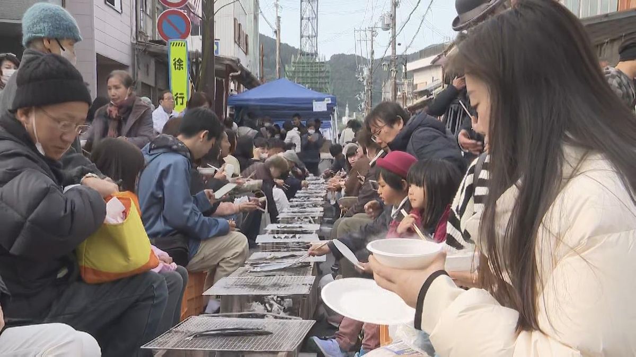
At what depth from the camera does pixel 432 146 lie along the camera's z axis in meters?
4.42

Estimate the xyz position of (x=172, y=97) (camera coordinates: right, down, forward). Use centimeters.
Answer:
(-213, -120, 793)

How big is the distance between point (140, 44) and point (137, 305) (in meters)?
12.3

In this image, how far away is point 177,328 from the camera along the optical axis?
2.74 metres

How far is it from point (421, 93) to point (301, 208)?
36.1 metres

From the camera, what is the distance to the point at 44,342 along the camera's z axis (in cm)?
218

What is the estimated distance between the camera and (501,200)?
1396 mm

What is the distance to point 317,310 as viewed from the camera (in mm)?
5113

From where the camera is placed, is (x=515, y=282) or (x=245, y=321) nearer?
(x=515, y=282)

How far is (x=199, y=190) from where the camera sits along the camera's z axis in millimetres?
5262

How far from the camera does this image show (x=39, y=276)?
2650 millimetres

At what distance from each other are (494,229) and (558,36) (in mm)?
507

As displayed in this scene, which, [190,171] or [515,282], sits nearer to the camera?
[515,282]

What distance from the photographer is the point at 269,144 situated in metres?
11.4

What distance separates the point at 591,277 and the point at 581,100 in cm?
43

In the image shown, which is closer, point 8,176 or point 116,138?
point 8,176

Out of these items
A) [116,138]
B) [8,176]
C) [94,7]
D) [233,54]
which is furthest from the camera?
[233,54]

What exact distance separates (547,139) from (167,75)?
16.6 meters

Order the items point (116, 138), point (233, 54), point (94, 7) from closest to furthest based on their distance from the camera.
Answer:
1. point (116, 138)
2. point (94, 7)
3. point (233, 54)

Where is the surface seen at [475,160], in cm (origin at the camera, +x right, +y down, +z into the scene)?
(71, -8, 243)

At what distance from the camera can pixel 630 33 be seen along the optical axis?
645 centimetres

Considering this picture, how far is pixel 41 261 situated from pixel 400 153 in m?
2.72

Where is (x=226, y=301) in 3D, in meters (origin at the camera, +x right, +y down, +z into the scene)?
(-0.62, 0.83, 3.63)
